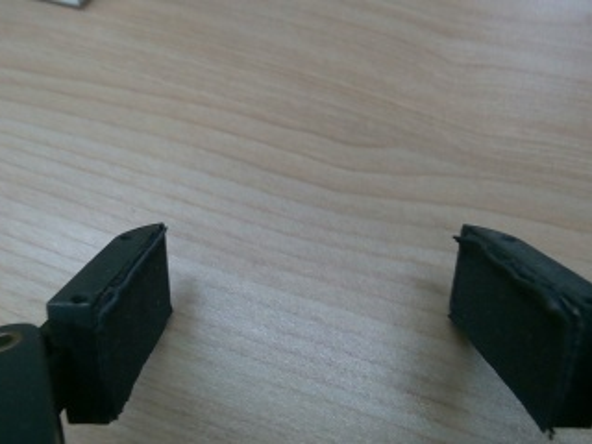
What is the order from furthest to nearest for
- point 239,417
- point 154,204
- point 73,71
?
point 73,71 → point 154,204 → point 239,417

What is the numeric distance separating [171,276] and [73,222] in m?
0.03

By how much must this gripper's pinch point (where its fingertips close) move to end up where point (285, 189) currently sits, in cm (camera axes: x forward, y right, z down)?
(0.9, -0.6, -1.6)

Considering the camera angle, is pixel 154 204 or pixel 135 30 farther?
pixel 135 30

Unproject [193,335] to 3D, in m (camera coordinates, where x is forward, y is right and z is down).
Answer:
(0.100, -0.026, 0.029)

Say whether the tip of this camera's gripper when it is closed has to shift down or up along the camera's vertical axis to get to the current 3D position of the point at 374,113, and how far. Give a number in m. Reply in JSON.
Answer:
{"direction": "up", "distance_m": 0.043}

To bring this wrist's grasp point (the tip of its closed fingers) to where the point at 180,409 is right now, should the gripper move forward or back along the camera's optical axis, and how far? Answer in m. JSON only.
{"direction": "back", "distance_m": 0.021}

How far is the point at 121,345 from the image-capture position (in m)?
0.07

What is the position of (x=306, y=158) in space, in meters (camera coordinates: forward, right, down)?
(0.127, 0.003, -0.020)

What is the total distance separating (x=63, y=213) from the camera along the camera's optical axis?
0.11 m

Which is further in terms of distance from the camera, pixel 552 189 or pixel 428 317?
pixel 552 189

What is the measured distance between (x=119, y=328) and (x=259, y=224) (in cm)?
5.6

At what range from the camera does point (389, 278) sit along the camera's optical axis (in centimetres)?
11.0

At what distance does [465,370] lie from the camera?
9.9 cm

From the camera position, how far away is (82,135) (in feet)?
0.42

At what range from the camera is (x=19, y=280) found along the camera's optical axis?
0.341 ft

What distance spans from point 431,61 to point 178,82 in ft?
0.30

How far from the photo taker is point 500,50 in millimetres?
156

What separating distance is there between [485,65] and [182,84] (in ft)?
0.36

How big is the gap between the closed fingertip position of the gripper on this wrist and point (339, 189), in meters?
0.02

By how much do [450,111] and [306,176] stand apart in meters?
0.06

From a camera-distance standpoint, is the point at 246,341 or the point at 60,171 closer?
the point at 246,341

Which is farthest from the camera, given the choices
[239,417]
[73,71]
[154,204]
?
[73,71]

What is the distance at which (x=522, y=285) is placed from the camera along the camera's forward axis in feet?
0.23

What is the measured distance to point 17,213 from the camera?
0.372 feet

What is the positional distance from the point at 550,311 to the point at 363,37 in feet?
0.41

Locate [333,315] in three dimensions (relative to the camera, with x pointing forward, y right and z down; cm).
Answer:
(10.4, 1.0, 2.4)
